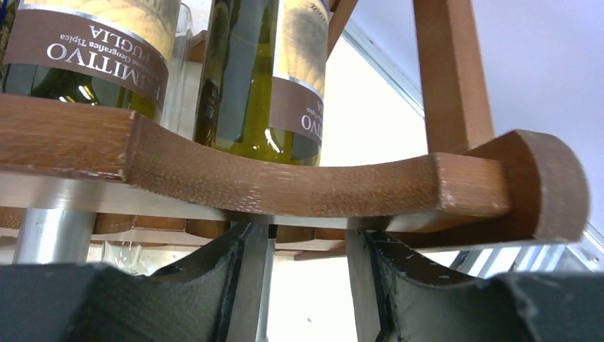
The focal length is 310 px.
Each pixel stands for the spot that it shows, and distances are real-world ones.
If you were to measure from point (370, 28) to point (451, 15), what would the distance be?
1.182 ft

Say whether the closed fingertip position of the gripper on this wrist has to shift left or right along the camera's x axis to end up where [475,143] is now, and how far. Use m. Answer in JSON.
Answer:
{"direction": "right", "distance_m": 0.055}

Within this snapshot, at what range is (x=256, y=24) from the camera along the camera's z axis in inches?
6.01

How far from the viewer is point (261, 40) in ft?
0.499

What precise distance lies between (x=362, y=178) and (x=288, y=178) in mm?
20

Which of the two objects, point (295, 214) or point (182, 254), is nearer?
point (295, 214)

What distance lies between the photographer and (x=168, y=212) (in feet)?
0.297

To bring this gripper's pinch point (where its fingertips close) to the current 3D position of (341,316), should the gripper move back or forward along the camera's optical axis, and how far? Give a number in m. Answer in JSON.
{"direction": "forward", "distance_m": 0.163}

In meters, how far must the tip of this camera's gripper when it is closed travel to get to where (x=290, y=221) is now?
0.060

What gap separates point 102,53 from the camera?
14.2cm

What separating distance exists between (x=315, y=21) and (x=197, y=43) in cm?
18.3

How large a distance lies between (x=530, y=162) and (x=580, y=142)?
41.4cm

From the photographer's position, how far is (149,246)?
0.284 meters

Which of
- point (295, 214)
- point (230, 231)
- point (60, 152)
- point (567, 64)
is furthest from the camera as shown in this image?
point (567, 64)

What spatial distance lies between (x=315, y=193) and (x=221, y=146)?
0.077 meters

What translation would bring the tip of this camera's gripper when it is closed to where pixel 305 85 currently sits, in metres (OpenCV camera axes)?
(-0.001, -0.064, 0.009)

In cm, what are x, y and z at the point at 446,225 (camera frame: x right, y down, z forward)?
(4.3, 1.7, 9.4)

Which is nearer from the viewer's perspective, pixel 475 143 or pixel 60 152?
pixel 60 152

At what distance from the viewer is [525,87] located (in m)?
0.377

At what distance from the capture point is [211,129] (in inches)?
5.88

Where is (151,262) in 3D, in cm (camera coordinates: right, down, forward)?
(-14.5, 8.5, 28.5)

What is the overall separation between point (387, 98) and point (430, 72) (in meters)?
0.300

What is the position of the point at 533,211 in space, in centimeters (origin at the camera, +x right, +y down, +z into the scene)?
(5.4, 1.0, 7.3)

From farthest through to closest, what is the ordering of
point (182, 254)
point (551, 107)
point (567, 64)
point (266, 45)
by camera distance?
point (551, 107)
point (567, 64)
point (182, 254)
point (266, 45)

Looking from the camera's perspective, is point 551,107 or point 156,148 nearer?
point 156,148

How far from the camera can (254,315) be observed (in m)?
0.107

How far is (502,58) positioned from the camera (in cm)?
37.1
